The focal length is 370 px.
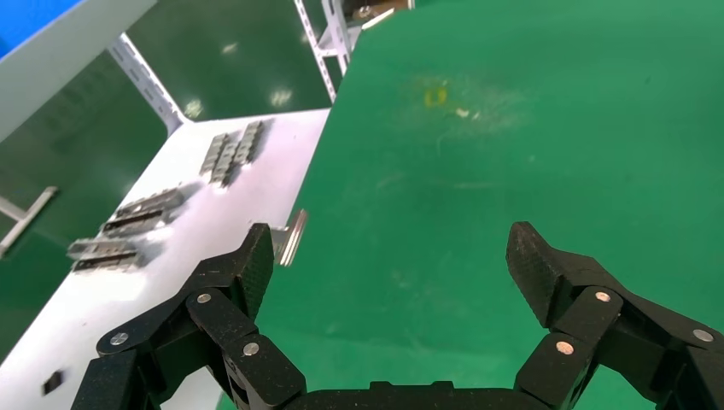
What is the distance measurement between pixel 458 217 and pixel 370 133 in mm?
194

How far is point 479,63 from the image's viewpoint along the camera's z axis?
1.884ft

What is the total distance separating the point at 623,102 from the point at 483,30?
0.883ft

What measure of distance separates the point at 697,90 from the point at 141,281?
2.611 ft

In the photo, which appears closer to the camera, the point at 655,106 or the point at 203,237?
the point at 655,106

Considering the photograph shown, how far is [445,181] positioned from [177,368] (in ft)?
1.242

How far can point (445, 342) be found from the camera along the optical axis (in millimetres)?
311

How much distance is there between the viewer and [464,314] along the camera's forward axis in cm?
32.6

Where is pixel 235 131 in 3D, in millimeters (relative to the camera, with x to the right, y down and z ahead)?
(-266, -161, 771)

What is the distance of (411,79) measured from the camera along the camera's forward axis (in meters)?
0.590

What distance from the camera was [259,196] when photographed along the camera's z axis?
0.622 m

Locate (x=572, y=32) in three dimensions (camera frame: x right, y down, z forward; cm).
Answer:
(32.4, -27.5, 57.0)

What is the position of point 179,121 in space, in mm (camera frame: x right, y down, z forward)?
(-418, -200, 843)

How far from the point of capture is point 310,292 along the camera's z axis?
366 millimetres

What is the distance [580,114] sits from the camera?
462 millimetres

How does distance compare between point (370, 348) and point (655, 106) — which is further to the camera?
point (655, 106)

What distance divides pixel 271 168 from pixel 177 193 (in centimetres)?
16.8

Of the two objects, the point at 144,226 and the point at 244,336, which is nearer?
the point at 244,336

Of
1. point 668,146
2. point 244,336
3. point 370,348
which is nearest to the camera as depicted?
point 244,336

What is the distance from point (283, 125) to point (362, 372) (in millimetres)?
561

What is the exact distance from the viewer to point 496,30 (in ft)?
2.034

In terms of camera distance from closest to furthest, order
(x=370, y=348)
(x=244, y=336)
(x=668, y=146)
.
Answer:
(x=244, y=336) < (x=370, y=348) < (x=668, y=146)

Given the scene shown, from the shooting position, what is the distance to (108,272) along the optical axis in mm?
604
